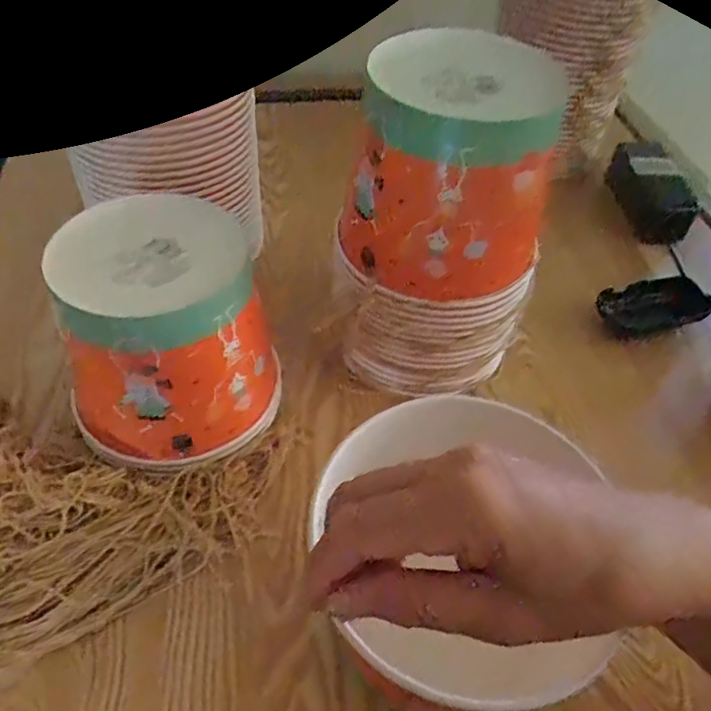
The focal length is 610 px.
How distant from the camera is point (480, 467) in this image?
0.736 ft

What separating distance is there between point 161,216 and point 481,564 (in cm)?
32.0

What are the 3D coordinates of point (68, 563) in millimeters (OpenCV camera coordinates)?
(-184, 134, 394)

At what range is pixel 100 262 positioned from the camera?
39.8cm

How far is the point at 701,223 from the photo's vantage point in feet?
2.261

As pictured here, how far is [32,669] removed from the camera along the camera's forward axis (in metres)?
0.368

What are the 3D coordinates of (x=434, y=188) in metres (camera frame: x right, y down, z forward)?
(0.050, -0.106, 0.390)

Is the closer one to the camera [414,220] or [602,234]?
[414,220]

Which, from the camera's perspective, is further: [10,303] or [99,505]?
[10,303]

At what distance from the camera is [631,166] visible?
2.326 ft

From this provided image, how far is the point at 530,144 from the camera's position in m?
0.394

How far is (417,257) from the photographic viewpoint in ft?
1.400

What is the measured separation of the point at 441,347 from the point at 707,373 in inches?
10.38

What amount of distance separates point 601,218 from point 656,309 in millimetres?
191

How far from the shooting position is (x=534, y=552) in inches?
8.29

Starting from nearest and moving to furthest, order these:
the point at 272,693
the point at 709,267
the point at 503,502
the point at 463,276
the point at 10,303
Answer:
the point at 503,502 < the point at 272,693 < the point at 463,276 < the point at 10,303 < the point at 709,267

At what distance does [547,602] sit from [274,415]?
1.058 ft

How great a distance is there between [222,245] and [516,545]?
0.290 m

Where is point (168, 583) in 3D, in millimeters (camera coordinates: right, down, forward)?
(-122, 149, 402)

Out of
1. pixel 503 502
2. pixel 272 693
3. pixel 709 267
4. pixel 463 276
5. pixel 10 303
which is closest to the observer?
pixel 503 502

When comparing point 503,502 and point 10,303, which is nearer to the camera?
point 503,502

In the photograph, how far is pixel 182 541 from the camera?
411 mm

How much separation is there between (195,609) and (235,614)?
0.026m
